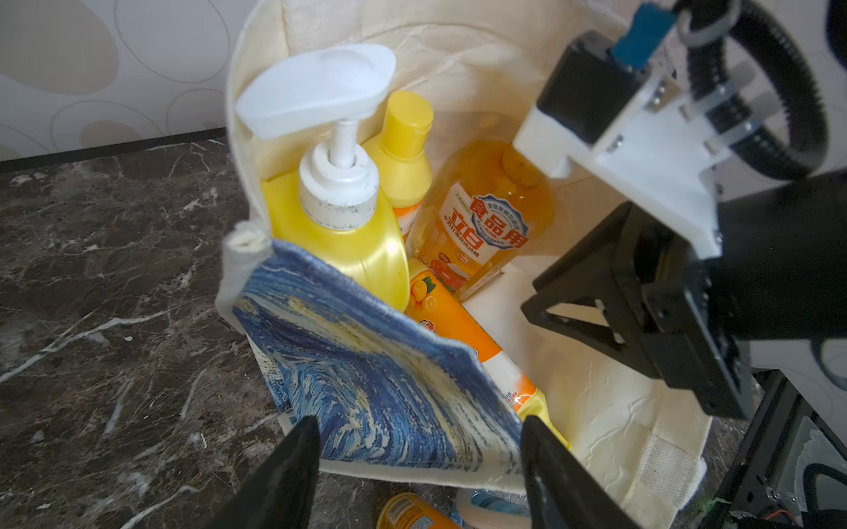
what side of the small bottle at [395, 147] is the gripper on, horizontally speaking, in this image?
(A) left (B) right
B
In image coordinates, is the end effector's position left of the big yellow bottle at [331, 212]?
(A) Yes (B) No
B
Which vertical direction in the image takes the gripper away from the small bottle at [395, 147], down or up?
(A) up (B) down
B
